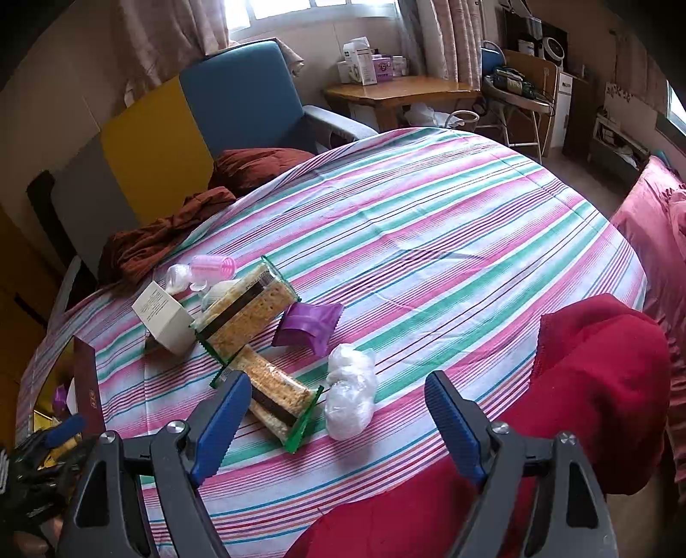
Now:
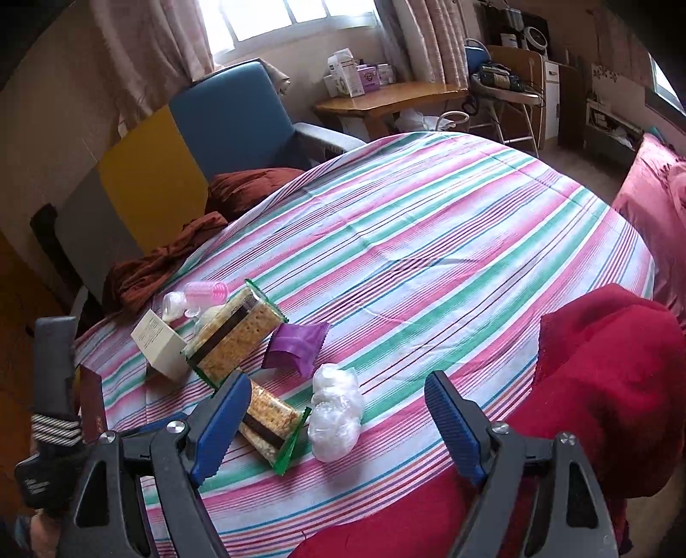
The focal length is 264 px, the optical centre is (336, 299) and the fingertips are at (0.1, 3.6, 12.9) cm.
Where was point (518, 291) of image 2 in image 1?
[520, 290]
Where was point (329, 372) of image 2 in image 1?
[347, 351]
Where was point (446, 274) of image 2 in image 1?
[454, 268]
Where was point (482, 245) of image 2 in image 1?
[489, 244]
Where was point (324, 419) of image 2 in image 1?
[342, 397]
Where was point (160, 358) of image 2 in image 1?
[165, 331]
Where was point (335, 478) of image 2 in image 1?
[347, 456]
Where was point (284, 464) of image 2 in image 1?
[296, 442]
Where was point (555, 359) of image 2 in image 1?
[552, 356]
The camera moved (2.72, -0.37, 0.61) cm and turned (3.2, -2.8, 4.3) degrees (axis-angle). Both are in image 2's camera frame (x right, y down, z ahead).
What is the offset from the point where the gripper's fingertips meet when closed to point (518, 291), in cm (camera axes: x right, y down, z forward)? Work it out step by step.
Match in image 1: (520, 290)
Lens distortion: too large to triangulate
Estimated depth ≈ 22.5 cm
Right of the camera ≈ 18.6 cm
Down from the camera ≈ -0.9 cm
From the fingertips = (right, down, depth) - fingertips = (18.6, -0.9, 22.5) - (0.1, 3.6, 12.9) = (18.5, -4.5, 9.6) cm
Between the fingers? no
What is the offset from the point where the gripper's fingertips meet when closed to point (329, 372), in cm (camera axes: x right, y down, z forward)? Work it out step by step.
Match in image 1: (347, 351)
Lens distortion: small
Without the rotation = (347, 351) rotated by (-3.2, 2.8, -4.3) degrees = (365, 365)
Parallax in x = 365 - 329 = 36 px
Pixels from centre = 365 - 336 = 29 px
Depth = (focal length × move right - pixels from centre × move ahead) / parallax = (264 × 2.72 - 29 × 0.61) / 36 = (718.08 - 17.69) / 36 = 700.39 / 36 = 19.5 cm
Right of the camera = (x - centre x) × depth / focal length = (329 - 336) × 19.5 / 264 = -0.5 cm
Down from the camera = (y - centre y) × depth / focal length = (372 - 299) × 19.5 / 264 = 5.4 cm
From the fingertips = (right, down, depth) - fingertips = (-0.5, 5.4, 19.5) - (0.1, 3.6, 12.9) = (-0.6, 1.8, 6.6) cm
Between the fingers? no
